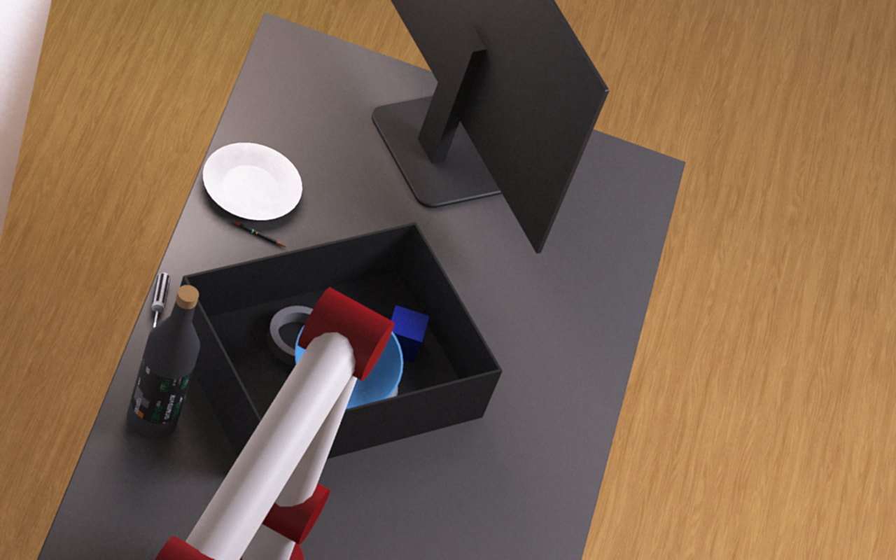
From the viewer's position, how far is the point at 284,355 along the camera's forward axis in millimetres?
4657

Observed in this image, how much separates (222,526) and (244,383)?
86.5cm

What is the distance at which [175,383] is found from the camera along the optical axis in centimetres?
442.0

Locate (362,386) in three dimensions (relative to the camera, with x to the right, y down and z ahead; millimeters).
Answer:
(-128, 160, 4620)

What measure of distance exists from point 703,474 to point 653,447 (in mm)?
110

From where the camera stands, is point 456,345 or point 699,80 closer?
point 456,345

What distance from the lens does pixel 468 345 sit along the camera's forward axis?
467.9cm

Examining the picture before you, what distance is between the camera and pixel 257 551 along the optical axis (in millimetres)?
4337

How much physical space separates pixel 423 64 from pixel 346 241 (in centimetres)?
183.5

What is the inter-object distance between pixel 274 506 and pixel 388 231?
0.638 meters

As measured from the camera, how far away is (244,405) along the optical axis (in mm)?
4473

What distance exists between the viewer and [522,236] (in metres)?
4.955

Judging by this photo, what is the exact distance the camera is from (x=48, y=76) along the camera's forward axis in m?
6.204

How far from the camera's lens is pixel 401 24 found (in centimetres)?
654.8

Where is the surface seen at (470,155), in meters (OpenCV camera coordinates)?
(0.036, -0.205, 5.026)

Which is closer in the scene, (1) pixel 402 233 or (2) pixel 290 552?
(2) pixel 290 552

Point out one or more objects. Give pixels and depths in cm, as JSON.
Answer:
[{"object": "block", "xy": [409, 331], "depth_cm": 469.5}, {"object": "pencil", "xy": [257, 234], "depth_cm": 481.2}]

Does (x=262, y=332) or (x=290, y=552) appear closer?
(x=290, y=552)
